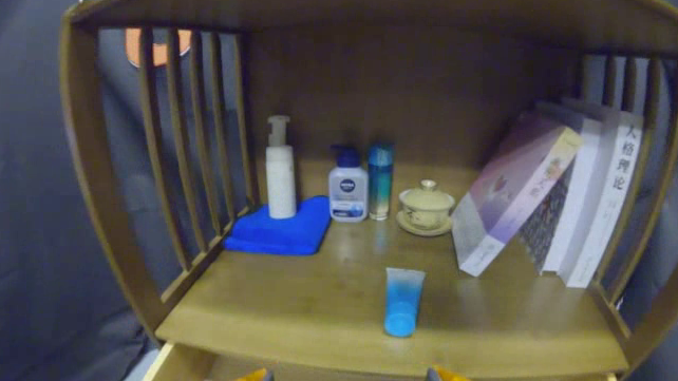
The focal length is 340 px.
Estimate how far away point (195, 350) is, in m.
0.36
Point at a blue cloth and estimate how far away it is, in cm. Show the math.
Location: (260, 235)
Edge pixels: (234, 225), (327, 225)
Size in pixels = 327 - 234 = 93 px
Real size ≈ 13.5 cm
Distance = focal length * real size / size in pixels = 340 * 13.5 / 93 = 49.4 cm
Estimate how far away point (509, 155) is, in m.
0.41
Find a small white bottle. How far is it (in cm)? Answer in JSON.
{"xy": [350, 175], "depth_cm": 49.3}
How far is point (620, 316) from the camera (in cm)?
29.7
